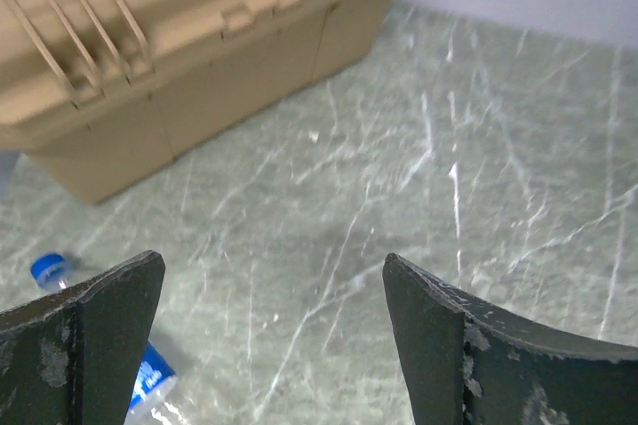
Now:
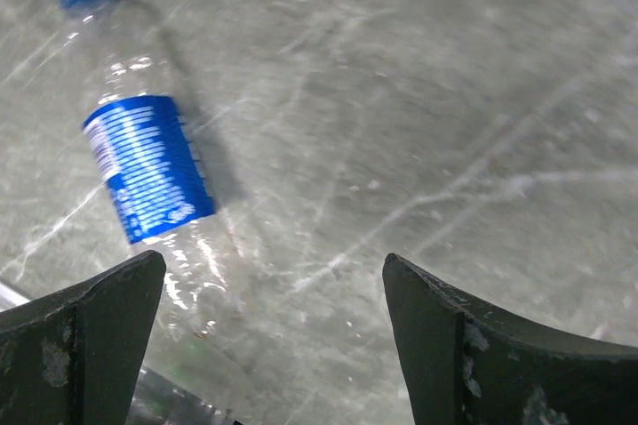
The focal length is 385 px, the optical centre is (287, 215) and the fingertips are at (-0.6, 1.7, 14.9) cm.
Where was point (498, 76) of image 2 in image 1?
[315, 230]
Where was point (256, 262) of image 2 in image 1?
[219, 411]
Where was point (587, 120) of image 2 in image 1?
[371, 233]
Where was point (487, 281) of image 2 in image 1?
[377, 348]
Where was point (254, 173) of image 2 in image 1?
[195, 344]
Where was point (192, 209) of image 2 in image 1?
[159, 374]
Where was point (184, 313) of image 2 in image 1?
out of view
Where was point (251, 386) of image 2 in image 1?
out of view
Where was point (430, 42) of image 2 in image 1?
[269, 227]
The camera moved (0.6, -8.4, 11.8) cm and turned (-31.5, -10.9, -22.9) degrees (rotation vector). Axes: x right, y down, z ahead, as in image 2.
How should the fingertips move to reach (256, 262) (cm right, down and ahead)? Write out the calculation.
In image 1: (219, 411)
Lens distortion: small
Without the rotation = (219, 411) rotated by (31.5, 10.9, 22.9) degrees = (273, 165)
Parallax in y = 165 - 262 = -97 px
Pixels from centre = 165 - 215 = -50 px
Depth = (focal length * move down - pixels from centre * move ahead) / parallax = (385 * (-8.4) - (-50) * 11.8) / (-97) = (-3234 - (-590)) / (-97) = -2644 / (-97) = 27.3 cm
Right of the camera = (x - centre x) * depth / focal length = (256 - 287) * 27.3 / 385 = -2.2 cm
Down from the camera = (y - centre y) * depth / focal length = (262 - 215) * 27.3 / 385 = 3.3 cm
From the fingertips = (right, down, depth) - fingertips = (-2.2, 3.3, 27.3) - (-0.6, 1.7, 14.9) = (-1.6, 1.6, 12.4) cm
Is that point where the fingertips would close? no
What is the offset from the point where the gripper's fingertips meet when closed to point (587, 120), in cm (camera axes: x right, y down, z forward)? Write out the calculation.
In image 1: (371, 233)
Lens distortion: small
Without the rotation = (371, 233) rotated by (31.5, 10.9, 22.9) degrees = (497, 60)
Parallax in x = 497 - 587 = -90 px
Pixels from centre = 497 - 287 = 210 px
Depth = (focal length * move right - pixels from centre * move ahead) / parallax = (385 * 0.6 - 210 * 11.8) / (-90) = (231 - 2478) / (-90) = -2247 / (-90) = 25.0 cm
Right of the camera ≈ 19.8 cm
Down from the camera ≈ -6.2 cm
From the fingertips = (right, down, depth) - fingertips = (19.8, -6.2, 25.0) - (-0.6, 1.7, 14.9) = (20.4, -7.9, 10.1) cm
Is that point where the fingertips would close? no
